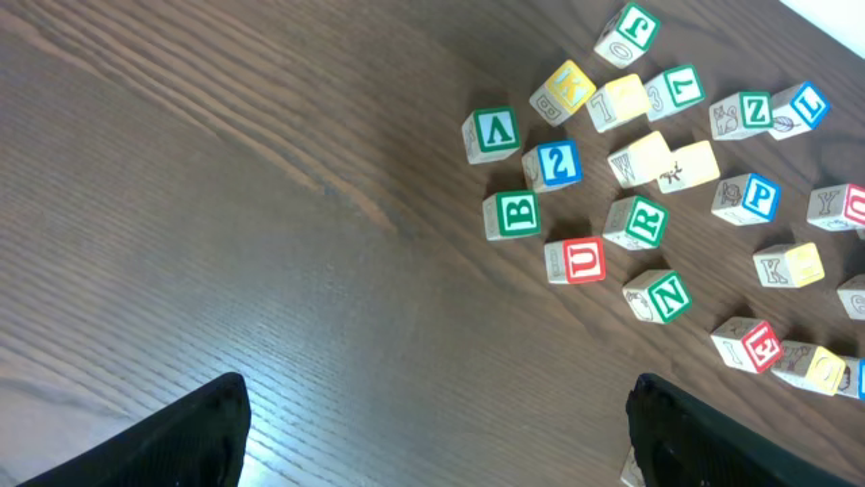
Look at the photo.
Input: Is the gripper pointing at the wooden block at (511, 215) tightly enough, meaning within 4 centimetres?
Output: no
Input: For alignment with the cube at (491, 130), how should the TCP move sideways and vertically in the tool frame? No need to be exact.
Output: 4 centimetres right, then 1 centimetre up
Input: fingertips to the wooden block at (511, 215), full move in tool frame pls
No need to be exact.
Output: 5 centimetres right, 4 centimetres down, 21 centimetres forward
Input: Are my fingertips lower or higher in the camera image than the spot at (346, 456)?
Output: higher
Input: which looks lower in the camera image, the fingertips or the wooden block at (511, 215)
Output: the fingertips
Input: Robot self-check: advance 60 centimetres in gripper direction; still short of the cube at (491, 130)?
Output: no
